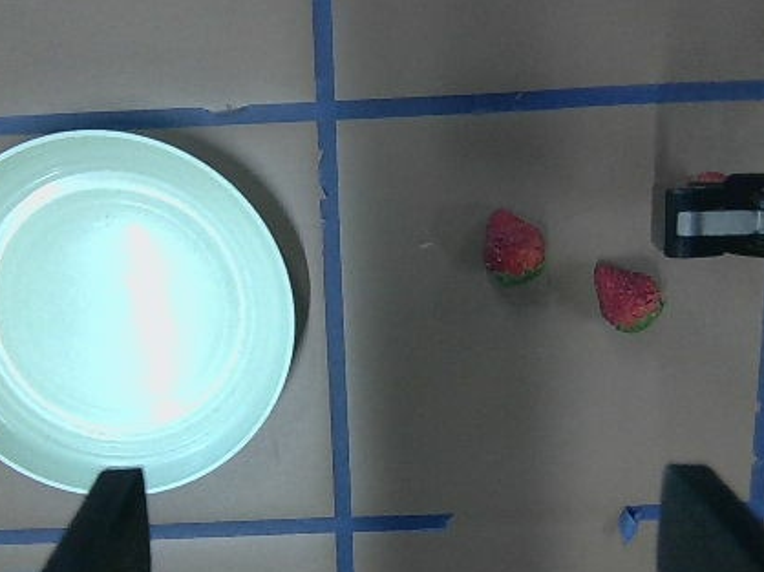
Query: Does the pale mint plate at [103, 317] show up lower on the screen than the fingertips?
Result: No.
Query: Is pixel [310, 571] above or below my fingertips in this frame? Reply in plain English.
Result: Pixel [310, 571] appears below the fingertips in the frame.
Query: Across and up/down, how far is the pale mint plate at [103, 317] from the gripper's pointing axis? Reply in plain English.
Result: Shift 146 mm left and 41 mm down.
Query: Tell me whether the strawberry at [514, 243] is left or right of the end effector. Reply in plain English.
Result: Right for the strawberry at [514, 243].
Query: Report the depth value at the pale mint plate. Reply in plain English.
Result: Depth: 462 mm.
